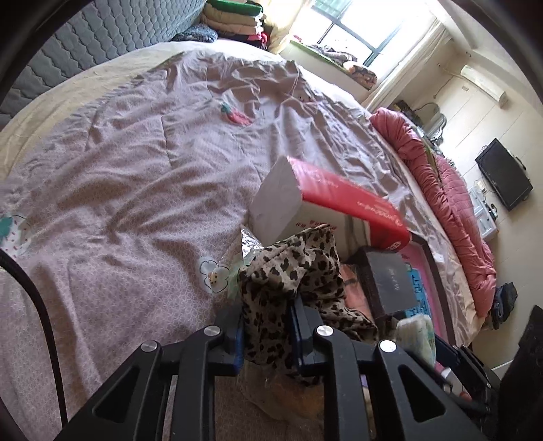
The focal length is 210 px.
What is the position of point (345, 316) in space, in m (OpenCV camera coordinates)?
(0.045, 0.047, 0.112)

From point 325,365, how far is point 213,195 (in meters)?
0.188

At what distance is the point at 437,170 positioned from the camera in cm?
90.0

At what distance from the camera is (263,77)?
424 millimetres

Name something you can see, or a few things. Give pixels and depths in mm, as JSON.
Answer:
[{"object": "wrinkled mauve bedspread", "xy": [136, 169], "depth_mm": 175}, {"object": "bunched leopard-print cloth", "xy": [288, 268], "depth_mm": 103}]

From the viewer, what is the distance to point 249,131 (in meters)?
0.324

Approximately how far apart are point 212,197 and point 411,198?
2.006ft

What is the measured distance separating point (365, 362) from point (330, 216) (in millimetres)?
121

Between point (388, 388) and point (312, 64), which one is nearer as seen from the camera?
point (388, 388)

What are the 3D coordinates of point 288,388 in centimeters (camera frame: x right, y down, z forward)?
(1.2, 9.6, 10.7)

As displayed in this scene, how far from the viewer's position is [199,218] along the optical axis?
0.187 metres

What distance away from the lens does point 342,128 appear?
0.591m

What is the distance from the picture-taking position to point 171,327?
0.124 metres

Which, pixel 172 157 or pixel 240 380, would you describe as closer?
pixel 240 380

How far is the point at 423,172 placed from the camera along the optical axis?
31.65 inches

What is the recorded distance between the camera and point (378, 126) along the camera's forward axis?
0.978 meters

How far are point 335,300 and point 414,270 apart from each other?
0.328m

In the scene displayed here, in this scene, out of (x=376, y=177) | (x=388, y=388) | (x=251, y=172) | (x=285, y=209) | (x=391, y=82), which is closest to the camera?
(x=388, y=388)
